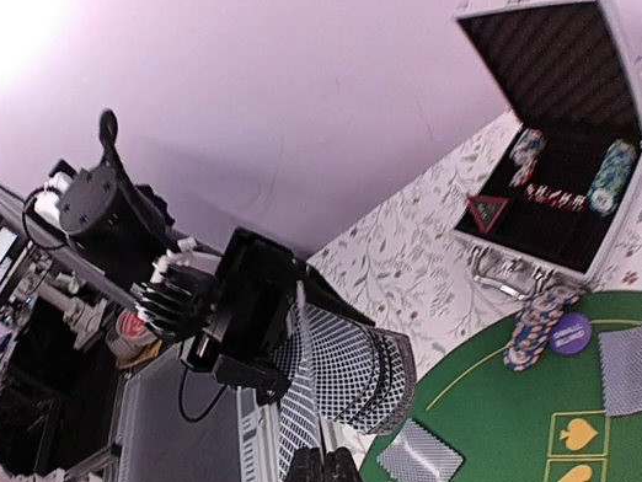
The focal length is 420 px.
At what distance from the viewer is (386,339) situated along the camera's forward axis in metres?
0.20

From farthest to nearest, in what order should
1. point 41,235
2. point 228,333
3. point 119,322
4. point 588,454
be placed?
1. point 119,322
2. point 41,235
3. point 588,454
4. point 228,333

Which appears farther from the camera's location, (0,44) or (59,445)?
(59,445)

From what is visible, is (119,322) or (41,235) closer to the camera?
(41,235)

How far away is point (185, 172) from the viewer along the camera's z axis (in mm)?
707

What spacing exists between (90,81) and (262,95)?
29.2 cm

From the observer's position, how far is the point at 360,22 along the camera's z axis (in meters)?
0.61

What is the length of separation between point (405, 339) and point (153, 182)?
0.63 m

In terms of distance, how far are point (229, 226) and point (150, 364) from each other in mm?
414

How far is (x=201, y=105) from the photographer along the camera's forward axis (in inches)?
25.43

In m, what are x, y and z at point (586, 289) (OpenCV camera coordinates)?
(0.282, 0.050, 0.383)

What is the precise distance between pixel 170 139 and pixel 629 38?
79.7cm

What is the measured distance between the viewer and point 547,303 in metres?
0.39

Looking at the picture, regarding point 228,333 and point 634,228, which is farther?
point 634,228

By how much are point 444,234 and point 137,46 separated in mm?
552

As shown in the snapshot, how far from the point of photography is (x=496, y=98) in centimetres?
71.1

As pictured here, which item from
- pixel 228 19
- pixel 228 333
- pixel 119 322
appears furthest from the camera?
pixel 119 322

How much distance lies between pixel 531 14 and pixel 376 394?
16.56 inches

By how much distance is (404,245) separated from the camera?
24.56 inches

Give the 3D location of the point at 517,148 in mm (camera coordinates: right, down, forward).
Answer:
(271, -129, 528)

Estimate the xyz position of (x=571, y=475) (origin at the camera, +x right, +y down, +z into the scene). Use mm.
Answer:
(221, 205, 283)

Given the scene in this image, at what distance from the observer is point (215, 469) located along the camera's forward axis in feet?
1.85

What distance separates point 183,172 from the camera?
707 mm
